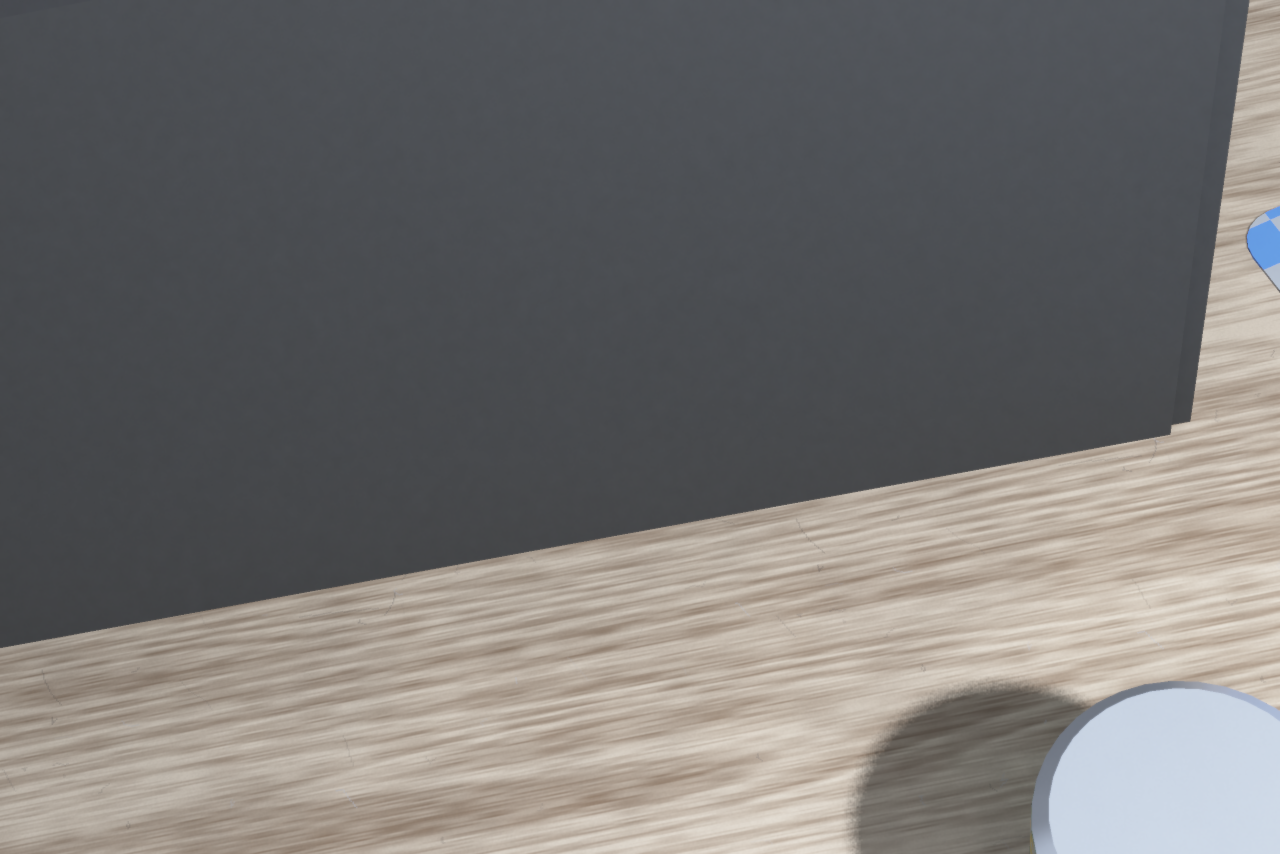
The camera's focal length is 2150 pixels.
the camera and the spot at <379, 527> less than 17 inches apart? True or false?
False.
What is the depth value of the spot at <1094, 832>, in inches?
19.9
Estimate the real-world distance between the spot at <902, 427> and the spot at <670, 248>. Measure in inches.
4.9
For this image, is the spot at <902, 427> less than 60 inches away from the camera? True or false?
True.
Depth to the spot at <792, 403>, please. Measure in inches.
25.4
